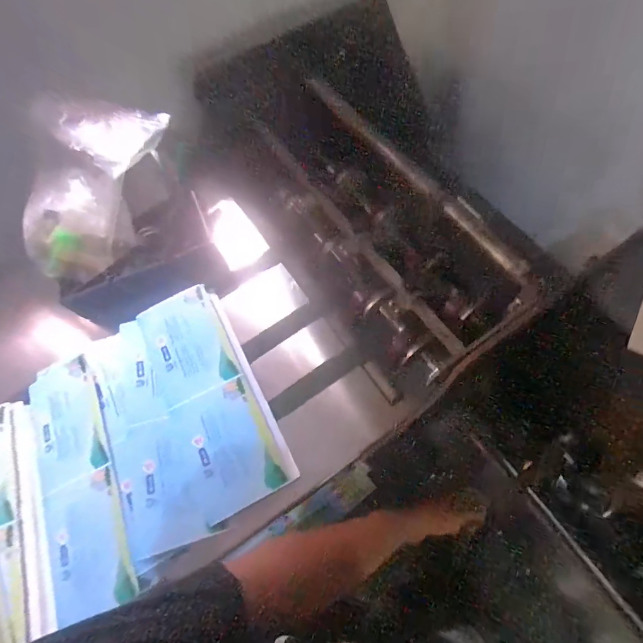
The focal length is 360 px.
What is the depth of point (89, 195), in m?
0.479
